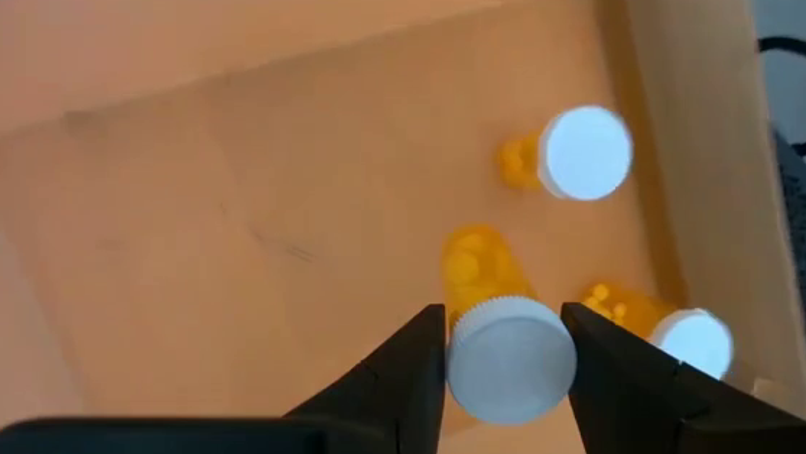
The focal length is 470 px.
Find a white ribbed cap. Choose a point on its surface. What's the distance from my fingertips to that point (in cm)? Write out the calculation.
Where the fingertips would meet: pixel (500, 321), depth ≈ 10.9 cm
White ribbed cap: pixel (692, 337), depth ≈ 14.5 cm
Forward = object depth - fingertip depth = 14.5 - 10.9 = 3.6 cm
Right of the fingertips ≈ 6.3 cm
Down from the fingertips ≈ 1.1 cm
Distance = √(forward² + right² + down²) = √(3.6² + 6.3² + 1.1²) = 7.3 cm
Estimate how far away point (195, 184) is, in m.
0.170
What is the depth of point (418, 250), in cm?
18.8
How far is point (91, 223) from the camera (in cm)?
16.6
